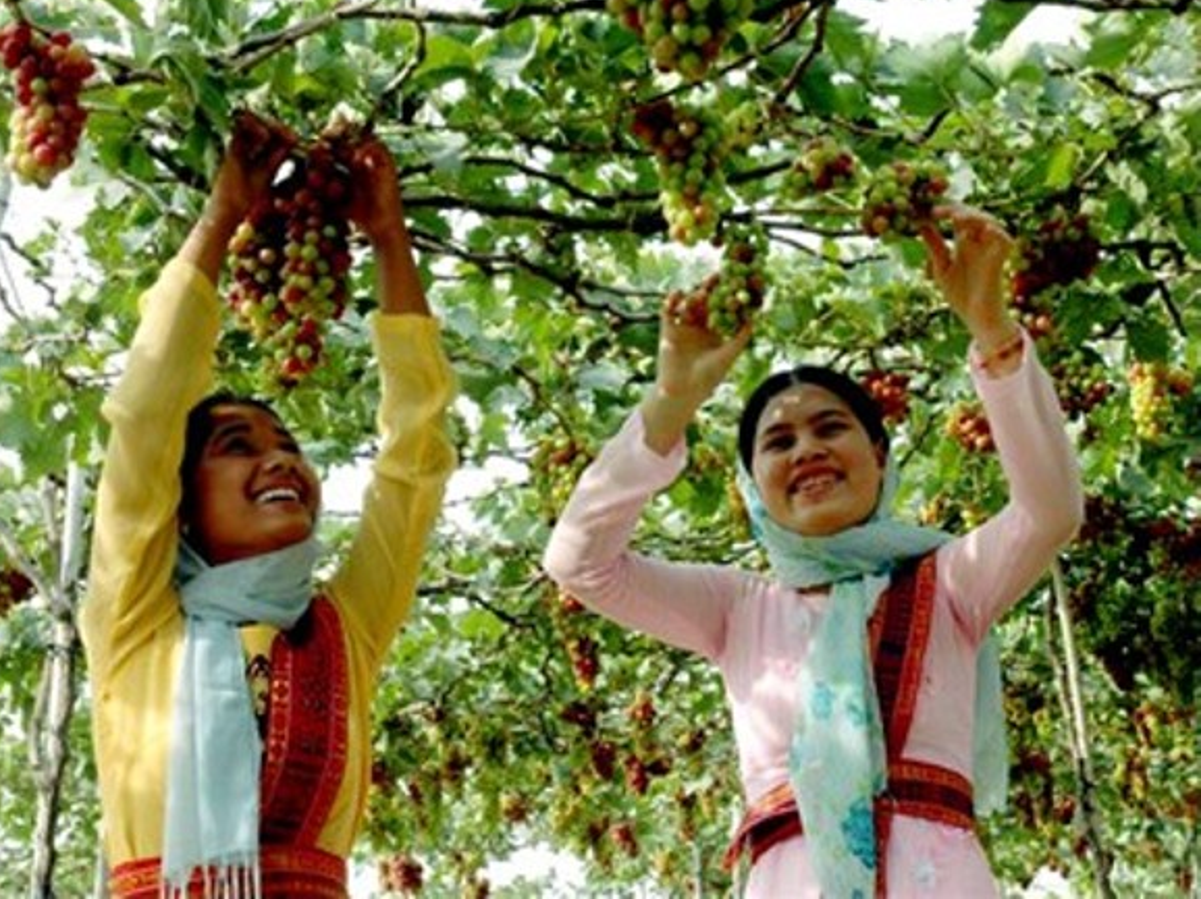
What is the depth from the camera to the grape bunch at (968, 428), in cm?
541.4
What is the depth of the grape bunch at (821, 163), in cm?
308.8
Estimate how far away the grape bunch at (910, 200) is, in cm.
282.2
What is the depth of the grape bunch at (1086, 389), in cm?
532.0
